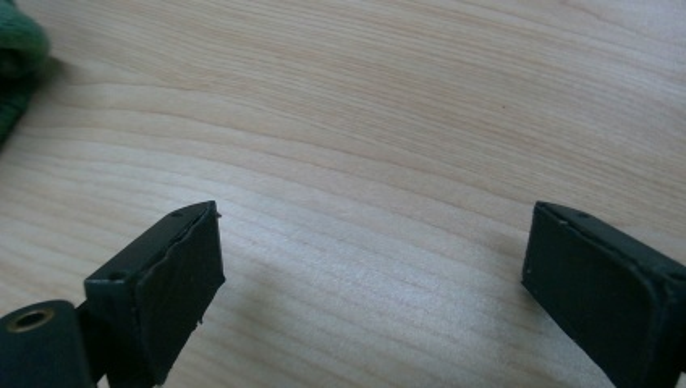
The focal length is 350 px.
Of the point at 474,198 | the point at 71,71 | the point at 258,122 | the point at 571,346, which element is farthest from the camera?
the point at 71,71

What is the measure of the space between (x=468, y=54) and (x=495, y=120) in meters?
0.033

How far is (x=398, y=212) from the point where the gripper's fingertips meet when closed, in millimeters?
10

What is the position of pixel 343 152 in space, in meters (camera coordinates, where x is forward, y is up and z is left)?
(0.126, 0.015, 0.000)

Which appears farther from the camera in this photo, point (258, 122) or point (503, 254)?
point (258, 122)

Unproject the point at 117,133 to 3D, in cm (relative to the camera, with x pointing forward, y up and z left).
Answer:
(14.0, 2.4, 9.0)

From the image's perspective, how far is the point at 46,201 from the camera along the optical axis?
0.424 ft

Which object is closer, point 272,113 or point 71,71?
point 272,113

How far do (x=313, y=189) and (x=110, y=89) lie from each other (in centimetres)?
10.4

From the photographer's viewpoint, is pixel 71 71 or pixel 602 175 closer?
pixel 602 175

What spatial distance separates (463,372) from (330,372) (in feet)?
0.118

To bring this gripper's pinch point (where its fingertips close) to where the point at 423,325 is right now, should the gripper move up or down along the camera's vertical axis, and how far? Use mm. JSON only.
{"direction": "down", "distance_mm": 31}

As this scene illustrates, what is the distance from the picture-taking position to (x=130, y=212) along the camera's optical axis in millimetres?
124

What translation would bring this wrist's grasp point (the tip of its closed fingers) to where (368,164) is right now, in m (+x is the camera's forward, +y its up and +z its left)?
(0.011, 0.017, 0.000)

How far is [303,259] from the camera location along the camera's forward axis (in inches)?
4.37

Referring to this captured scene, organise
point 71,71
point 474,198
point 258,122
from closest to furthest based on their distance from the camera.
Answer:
point 474,198 < point 258,122 < point 71,71

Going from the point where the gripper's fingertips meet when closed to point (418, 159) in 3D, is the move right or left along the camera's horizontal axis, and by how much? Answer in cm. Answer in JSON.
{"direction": "right", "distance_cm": 1.8}

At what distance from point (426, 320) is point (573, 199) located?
6.2 cm

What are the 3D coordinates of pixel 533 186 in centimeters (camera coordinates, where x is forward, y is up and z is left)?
(11.4, 0.2, -6.2)

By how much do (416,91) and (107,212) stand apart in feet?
0.400

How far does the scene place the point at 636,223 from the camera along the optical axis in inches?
4.18

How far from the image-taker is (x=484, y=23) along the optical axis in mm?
147

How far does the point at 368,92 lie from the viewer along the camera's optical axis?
0.137 m

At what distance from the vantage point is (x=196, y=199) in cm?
12.4

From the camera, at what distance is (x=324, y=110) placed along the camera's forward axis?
135 millimetres

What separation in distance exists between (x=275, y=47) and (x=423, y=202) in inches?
3.69

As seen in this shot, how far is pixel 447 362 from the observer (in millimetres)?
95
